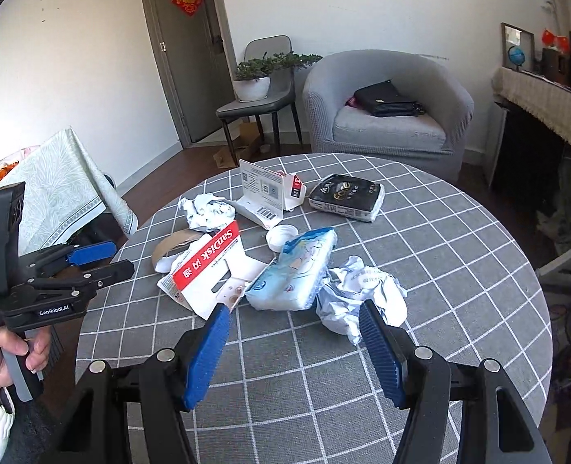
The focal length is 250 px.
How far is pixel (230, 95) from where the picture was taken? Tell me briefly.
The distance from the camera to pixel (230, 95) is 2577 millimeters.

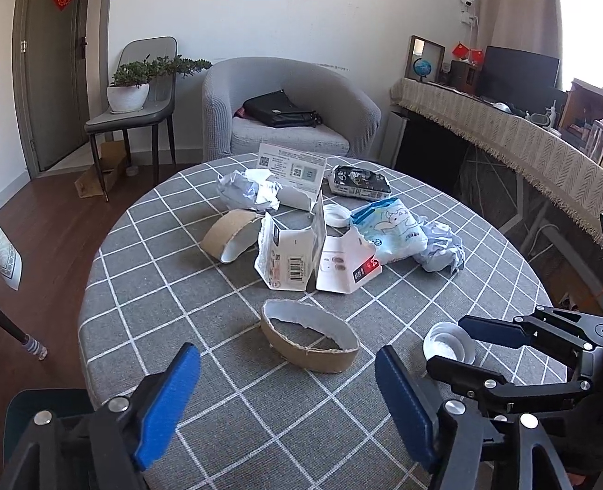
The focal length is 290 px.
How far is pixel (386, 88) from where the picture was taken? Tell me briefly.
The distance from the camera to pixel (386, 88) is 1517 millimeters.

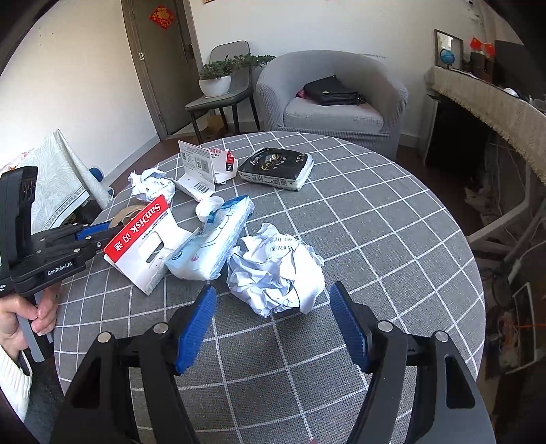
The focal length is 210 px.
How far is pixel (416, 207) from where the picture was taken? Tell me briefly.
The distance from the camera to pixel (416, 207) is 180 millimeters.

